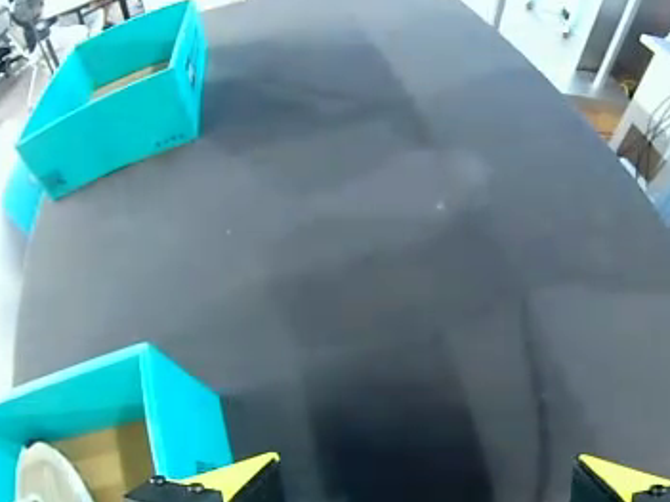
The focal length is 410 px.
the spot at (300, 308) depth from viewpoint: 16.9 inches
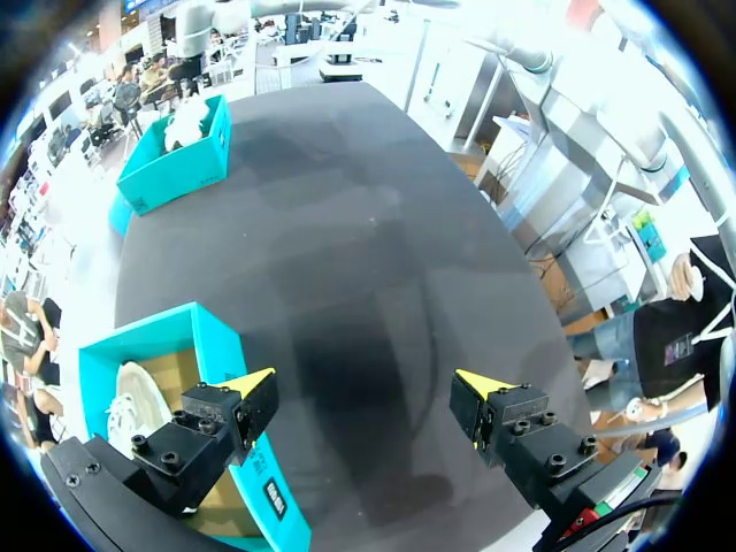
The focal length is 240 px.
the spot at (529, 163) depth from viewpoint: 26.6 inches
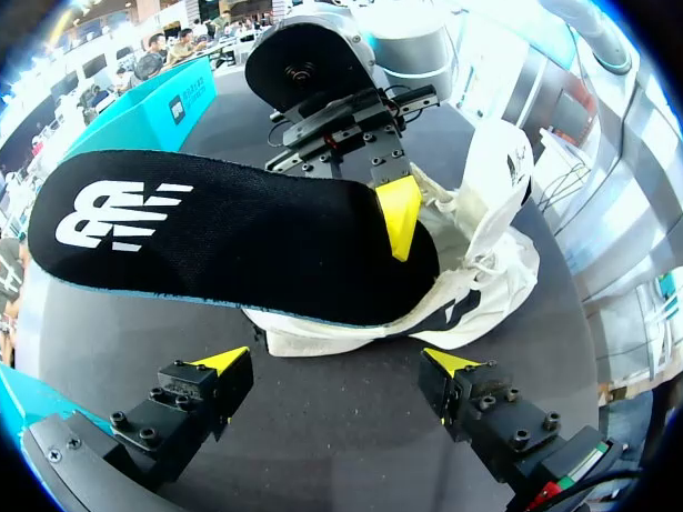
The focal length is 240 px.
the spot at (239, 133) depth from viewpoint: 14.1 inches
